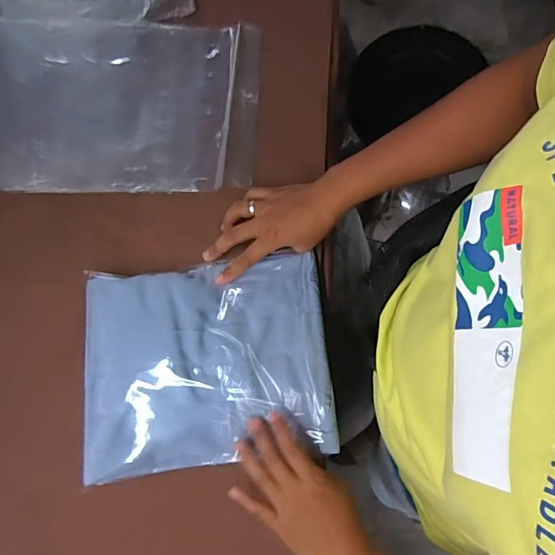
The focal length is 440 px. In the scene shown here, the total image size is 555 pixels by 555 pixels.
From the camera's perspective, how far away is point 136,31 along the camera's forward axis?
60.6 centimetres

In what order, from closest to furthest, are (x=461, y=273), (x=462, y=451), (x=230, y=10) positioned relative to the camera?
(x=462, y=451) → (x=461, y=273) → (x=230, y=10)

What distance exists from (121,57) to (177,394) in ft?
1.44

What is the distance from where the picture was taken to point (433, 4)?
5.048ft

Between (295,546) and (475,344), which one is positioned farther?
(295,546)

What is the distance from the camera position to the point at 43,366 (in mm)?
526

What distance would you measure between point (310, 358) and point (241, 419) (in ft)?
0.31

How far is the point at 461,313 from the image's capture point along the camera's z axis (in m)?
0.24

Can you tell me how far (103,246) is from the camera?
53.8cm

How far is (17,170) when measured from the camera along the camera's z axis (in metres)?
0.57

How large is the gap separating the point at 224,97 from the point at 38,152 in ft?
0.78

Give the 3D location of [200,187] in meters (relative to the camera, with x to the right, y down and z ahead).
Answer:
(-0.091, -0.109, 0.550)

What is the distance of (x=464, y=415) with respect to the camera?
21.4 cm

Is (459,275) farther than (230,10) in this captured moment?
No

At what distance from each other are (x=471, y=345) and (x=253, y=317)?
284mm

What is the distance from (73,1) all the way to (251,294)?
1.528 feet

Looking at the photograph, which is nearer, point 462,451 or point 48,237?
point 462,451

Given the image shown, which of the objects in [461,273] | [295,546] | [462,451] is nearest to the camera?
[462,451]

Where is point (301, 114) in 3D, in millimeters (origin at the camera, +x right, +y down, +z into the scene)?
(32, -208, 567)

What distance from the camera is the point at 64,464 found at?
49.8 centimetres

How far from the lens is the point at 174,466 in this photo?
1.524 feet

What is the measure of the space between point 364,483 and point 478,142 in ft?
3.48

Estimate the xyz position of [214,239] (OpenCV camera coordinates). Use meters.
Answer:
(-0.071, -0.043, 0.527)
